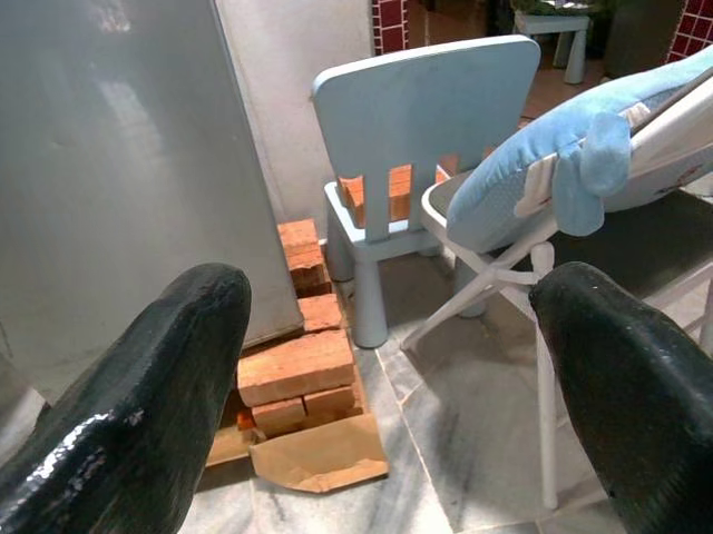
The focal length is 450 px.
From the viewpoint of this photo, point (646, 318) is 7.1 centimeters away.
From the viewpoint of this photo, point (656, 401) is 6.3 centimeters away.
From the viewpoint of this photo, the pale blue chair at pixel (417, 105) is 71.0 centimeters away.
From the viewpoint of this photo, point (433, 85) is 69.8 centimeters away.
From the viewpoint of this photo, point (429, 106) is 71.8 centimeters away.
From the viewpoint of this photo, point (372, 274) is 93.9 centimeters away.
